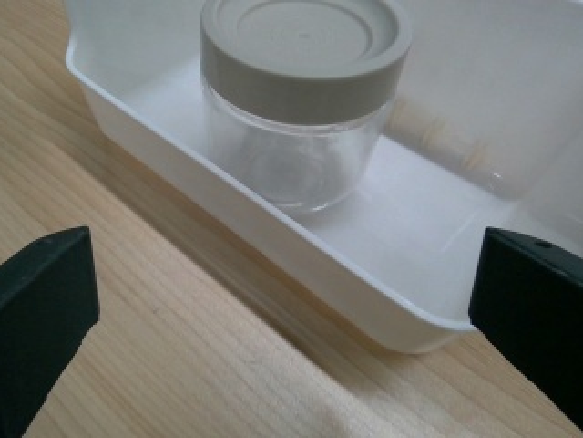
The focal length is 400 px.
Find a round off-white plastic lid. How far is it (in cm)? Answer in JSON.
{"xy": [308, 68], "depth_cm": 12.8}
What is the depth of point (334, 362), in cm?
16.3
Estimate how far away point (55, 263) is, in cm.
7.4
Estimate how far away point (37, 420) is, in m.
0.148
